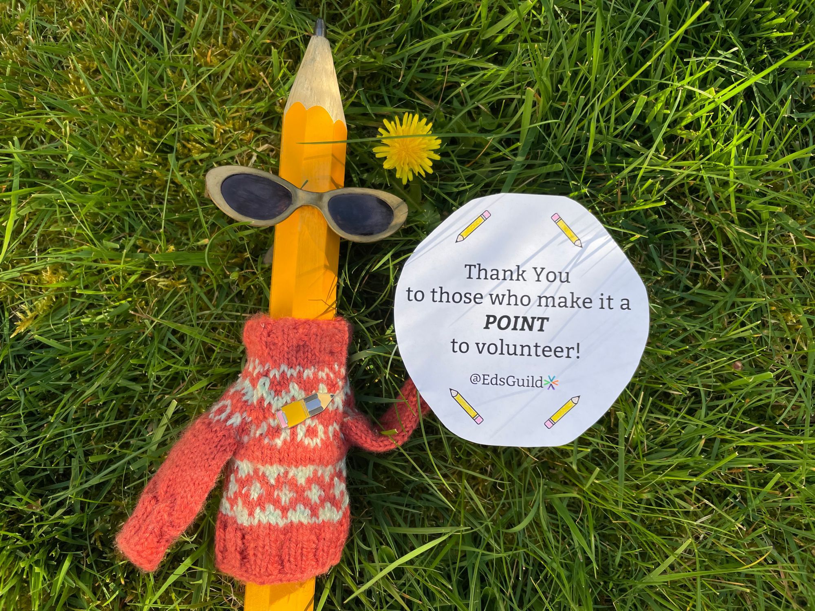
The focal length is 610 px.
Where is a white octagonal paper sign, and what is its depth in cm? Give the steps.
Pixel: (519, 320)
Edge pixels: (509, 193), (529, 445)
Size in the image = √((529 − 509)² + (445 − 193)²) = 253 px
Real size ≈ 16.5 cm
Distance = focal length × real size / size in the image = 610 × 16.5 / 253 = 39.8 cm
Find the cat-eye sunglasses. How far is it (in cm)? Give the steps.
Pixel: (286, 198)
Edge pixels: (206, 186), (403, 220)
Size in the image = √((403 − 206)² + (220 − 186)²) = 200 px
Real size ≈ 12.3 cm
Distance = focal length × real size / size in the image = 610 × 12.3 / 200 = 37.5 cm
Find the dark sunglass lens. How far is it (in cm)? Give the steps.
Pixel: (256, 196)
Edge pixels: (221, 187), (290, 204)
Size in the image = √((290 − 221)² + (204 − 187)²) = 71 px
Real size ≈ 4.4 cm
Distance = focal length × real size / size in the image = 610 × 4.4 / 71 = 37.8 cm
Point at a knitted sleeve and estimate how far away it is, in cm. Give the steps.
Pixel: (177, 489)
Edge pixels: (132, 562), (230, 391)
Size in the image = √((230 − 132)² + (562 − 391)²) = 197 px
Real size ≈ 11.8 cm
Distance = focal length × real size / size in the image = 610 × 11.8 / 197 = 36.5 cm
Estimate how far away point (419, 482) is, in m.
0.437
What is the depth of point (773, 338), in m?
0.444
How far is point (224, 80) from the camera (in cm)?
44.0
